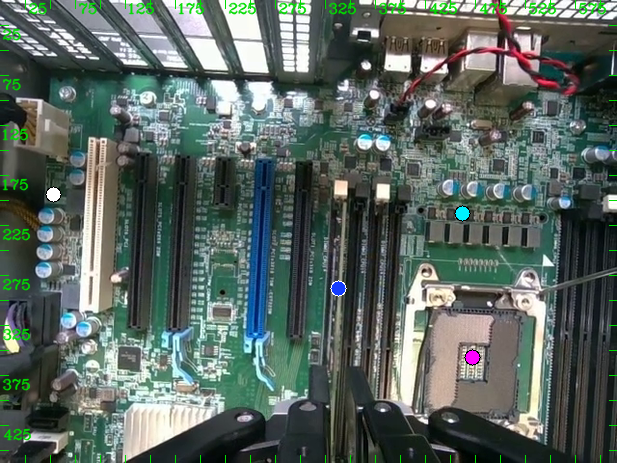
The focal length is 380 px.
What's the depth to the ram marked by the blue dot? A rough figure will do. 199 mm
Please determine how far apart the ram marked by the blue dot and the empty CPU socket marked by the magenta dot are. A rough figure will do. 82 mm
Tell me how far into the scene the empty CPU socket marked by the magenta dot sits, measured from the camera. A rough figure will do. 203 mm
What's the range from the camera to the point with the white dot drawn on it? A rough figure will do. 198 mm
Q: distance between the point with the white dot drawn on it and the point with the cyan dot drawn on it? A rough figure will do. 217 mm
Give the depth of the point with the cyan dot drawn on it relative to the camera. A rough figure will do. 203 mm
